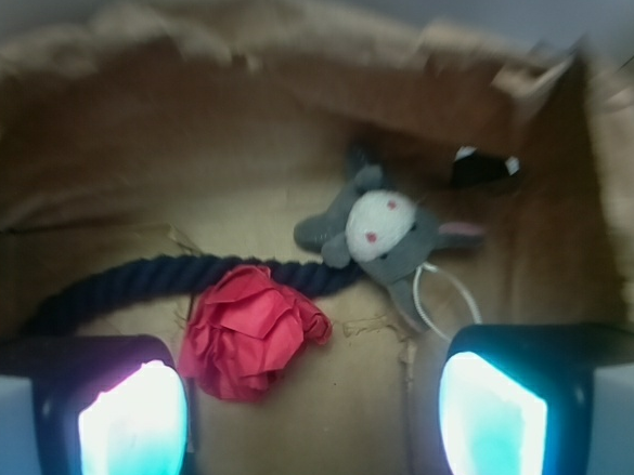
Tell me whether the surface at <217, 126> is closer to the camera than the surface at <566, 289>.

No

Work out how far the surface at <484, 316> is from the camera's viewpoint.

About 17.9 centimeters from the camera.

Length of the straight line joining the surface at <235, 9> and the surface at <127, 325>?

Roughly 14.3 centimeters.

If I'm looking through this camera, how far away is the surface at <624, 55>?

Looks like 16.7 centimeters.

Say how far the surface at <484, 316> is from the surface at <566, 289>.

approx 5.8 centimeters

